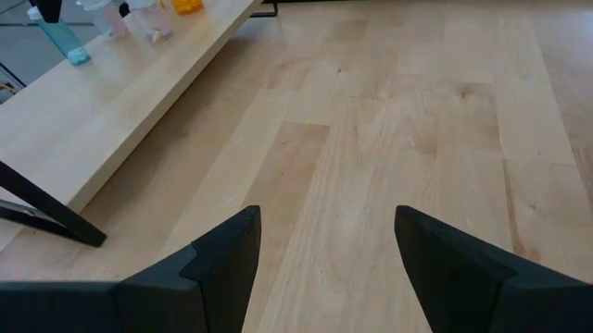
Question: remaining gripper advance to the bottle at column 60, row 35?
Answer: 25.0 cm from the fingertips.

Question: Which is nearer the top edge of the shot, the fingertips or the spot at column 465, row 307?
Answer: The fingertips are closer to the top edge than the spot at column 465, row 307.

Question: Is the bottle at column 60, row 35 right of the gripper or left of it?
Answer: Left, judging by the image.

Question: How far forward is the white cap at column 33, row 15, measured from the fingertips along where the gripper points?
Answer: About 23.6 cm.

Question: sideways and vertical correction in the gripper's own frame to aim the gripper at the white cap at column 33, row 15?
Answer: Move the gripper 27.7 cm to the left and 10.0 cm up.

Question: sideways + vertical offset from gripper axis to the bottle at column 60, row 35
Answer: To center the bottle at column 60, row 35 on the tool axis, the gripper moves 26.6 cm to the left and 8.3 cm up.

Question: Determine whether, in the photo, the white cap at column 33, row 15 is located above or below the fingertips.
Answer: In the photo, the white cap at column 33, row 15 is above the fingertips.

